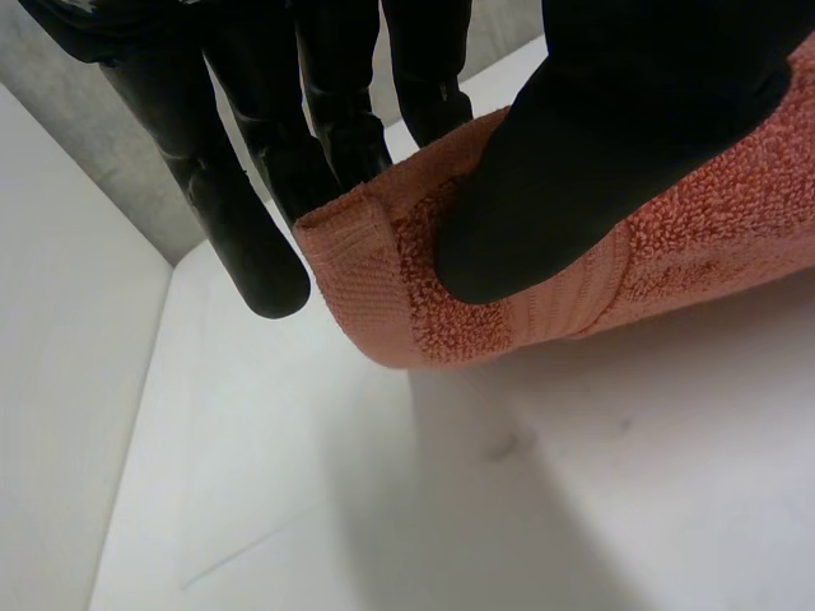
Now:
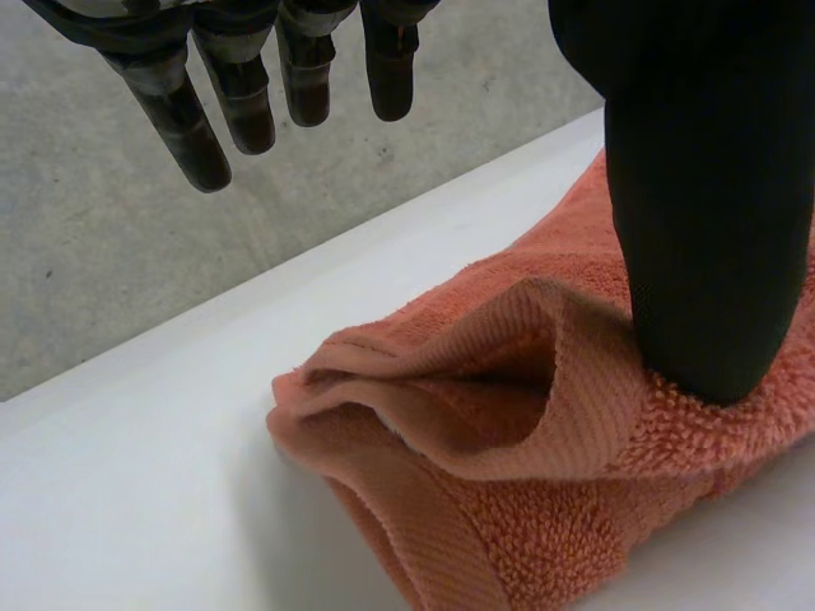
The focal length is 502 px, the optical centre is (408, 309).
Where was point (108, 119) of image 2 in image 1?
out of view
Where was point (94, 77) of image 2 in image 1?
out of view
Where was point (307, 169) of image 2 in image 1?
out of view
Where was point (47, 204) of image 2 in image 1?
out of view
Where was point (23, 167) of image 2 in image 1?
out of view
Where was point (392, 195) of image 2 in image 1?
out of view
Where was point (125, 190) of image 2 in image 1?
out of view
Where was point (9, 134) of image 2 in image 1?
out of view
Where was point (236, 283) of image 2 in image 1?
[479, 69]
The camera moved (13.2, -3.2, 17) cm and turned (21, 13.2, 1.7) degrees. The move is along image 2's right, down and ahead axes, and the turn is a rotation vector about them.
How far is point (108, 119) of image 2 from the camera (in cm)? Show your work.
In image 1: out of view, so can't triangulate
Depth by eye ≈ 52.6 cm
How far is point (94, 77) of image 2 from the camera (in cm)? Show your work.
In image 1: out of view, so can't triangulate
Depth by eye ≈ 51.4 cm
